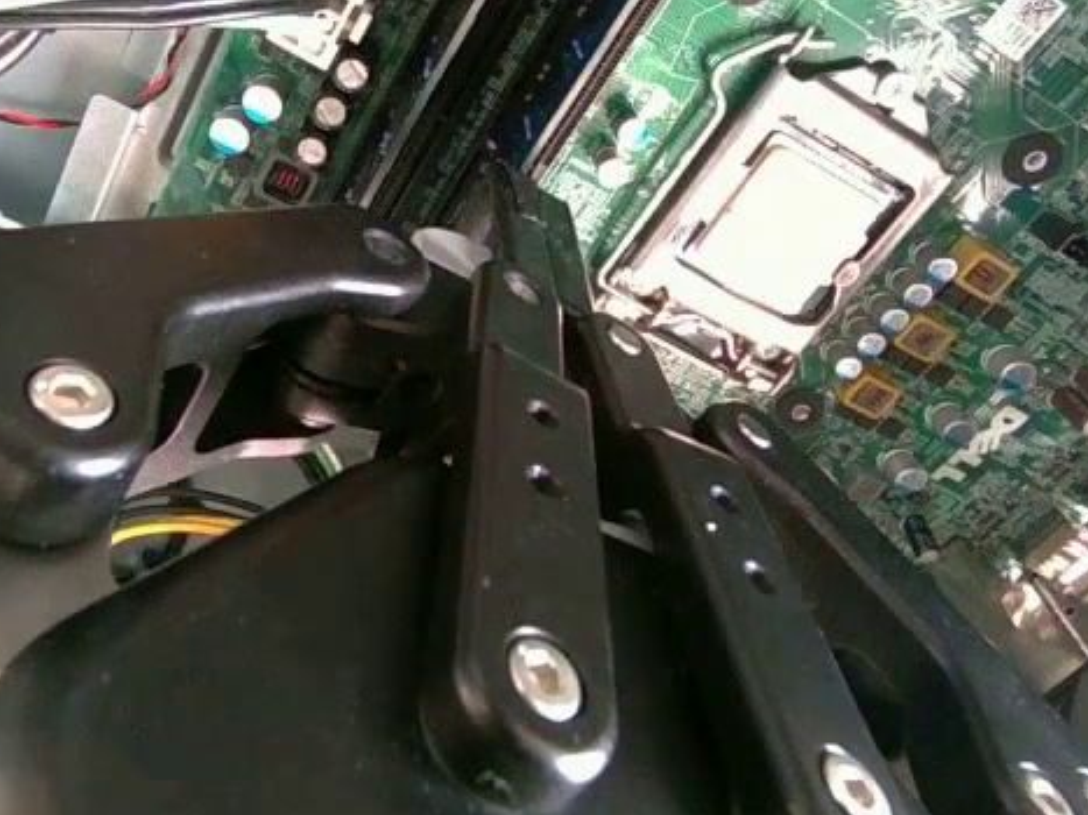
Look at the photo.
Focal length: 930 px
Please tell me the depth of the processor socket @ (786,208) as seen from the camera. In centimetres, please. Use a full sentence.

The distance between the lens and the processor socket @ (786,208) is 19.1 centimetres.

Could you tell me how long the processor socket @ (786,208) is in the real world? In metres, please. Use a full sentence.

A ruler laid along the processor socket @ (786,208) would read about 0.071 metres.

